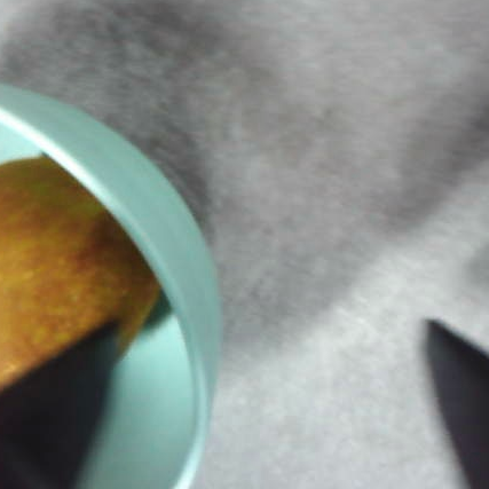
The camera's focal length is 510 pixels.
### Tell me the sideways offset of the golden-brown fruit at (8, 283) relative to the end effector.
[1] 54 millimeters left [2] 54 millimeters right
1

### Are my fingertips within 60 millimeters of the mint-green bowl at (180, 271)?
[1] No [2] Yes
2

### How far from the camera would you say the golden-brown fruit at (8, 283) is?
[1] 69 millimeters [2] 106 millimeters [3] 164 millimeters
2

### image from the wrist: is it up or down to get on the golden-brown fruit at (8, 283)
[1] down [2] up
2

